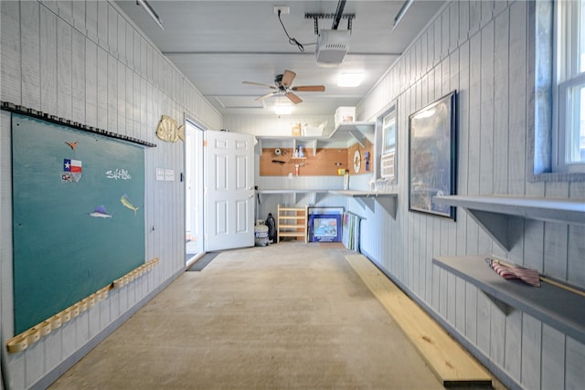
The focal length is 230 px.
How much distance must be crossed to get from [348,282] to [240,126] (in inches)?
157

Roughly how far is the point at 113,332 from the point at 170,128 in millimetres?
2220

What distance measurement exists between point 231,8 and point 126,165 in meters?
1.69

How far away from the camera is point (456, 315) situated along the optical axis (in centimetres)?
177

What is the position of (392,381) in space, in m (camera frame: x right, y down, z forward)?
(0.64, 1.20, 1.45)

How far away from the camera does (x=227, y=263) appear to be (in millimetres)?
3650

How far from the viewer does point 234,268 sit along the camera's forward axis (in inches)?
136

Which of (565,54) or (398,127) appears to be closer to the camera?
(565,54)

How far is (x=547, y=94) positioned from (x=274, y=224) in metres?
4.44

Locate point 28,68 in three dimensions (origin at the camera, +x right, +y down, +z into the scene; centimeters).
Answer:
(-155, -75, 132)

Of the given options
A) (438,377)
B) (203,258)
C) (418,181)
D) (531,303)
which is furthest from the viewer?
(203,258)

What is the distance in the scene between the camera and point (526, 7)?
1250mm

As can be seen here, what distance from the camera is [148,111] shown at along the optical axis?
8.00 feet

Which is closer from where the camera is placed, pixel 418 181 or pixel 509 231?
pixel 509 231

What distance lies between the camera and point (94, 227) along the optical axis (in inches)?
69.1

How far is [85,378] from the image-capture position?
1.48m

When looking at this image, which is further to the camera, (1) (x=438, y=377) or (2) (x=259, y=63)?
(2) (x=259, y=63)

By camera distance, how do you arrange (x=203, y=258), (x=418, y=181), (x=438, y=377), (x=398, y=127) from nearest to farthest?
(x=438, y=377) → (x=418, y=181) → (x=398, y=127) → (x=203, y=258)

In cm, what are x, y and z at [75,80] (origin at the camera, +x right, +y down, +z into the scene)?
(-154, -81, 160)

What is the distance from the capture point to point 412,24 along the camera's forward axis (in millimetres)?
2143

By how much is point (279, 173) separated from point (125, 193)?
11.3 feet

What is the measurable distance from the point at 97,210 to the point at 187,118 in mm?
2056

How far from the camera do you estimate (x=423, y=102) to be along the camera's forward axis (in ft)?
7.24
